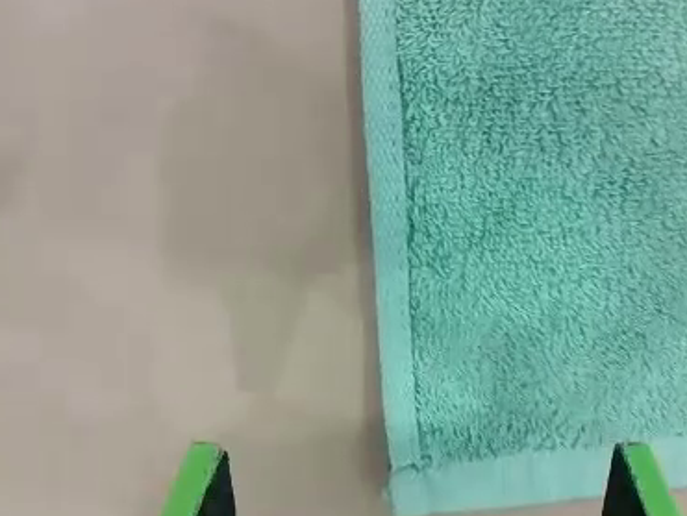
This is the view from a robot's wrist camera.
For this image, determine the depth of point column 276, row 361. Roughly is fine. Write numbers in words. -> sixteen centimetres
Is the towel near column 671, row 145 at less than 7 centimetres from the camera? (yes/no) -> no
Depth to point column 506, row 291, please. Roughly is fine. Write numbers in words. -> fifteen centimetres
